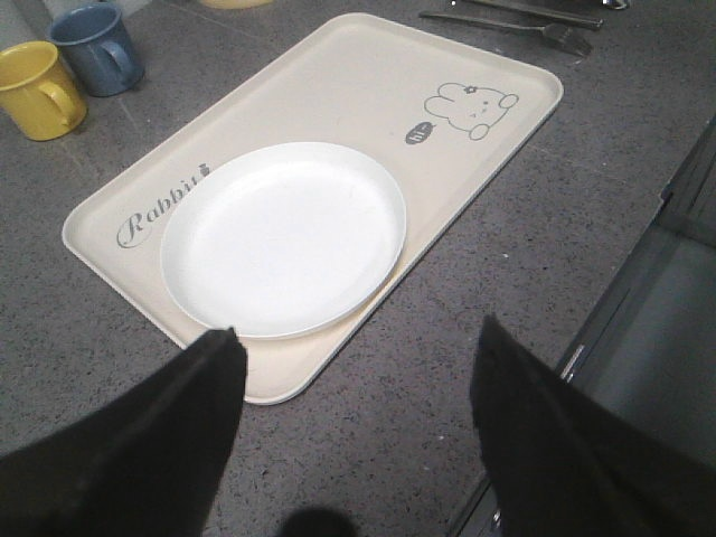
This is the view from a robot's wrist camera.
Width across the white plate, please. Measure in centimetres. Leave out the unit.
18.1
